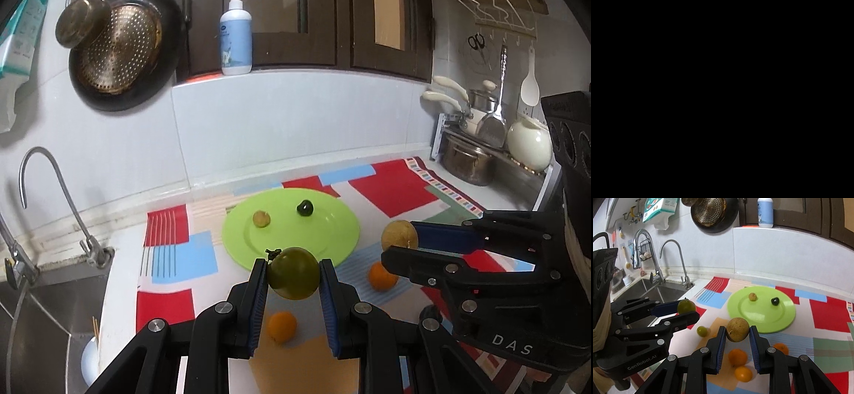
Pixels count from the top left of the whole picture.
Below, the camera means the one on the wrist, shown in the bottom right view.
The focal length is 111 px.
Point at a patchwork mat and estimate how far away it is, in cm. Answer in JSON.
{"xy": [829, 311], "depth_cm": 31.8}
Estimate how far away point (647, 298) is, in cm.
12.2
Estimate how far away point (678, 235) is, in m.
0.47
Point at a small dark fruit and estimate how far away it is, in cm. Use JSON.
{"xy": [775, 300], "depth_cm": 35.5}
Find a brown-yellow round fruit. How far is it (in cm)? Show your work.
Location: (738, 329)
Endpoints: (737, 317), (737, 342)
Span in the image = 342 - 317 = 25 px
Physical span: about 2.7 cm
Distance = focal length * physical span / span in the image = 111 * 2.7 / 25 = 12.0 cm
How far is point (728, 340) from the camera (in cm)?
26.9
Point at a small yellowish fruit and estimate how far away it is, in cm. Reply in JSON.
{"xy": [752, 297], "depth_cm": 37.9}
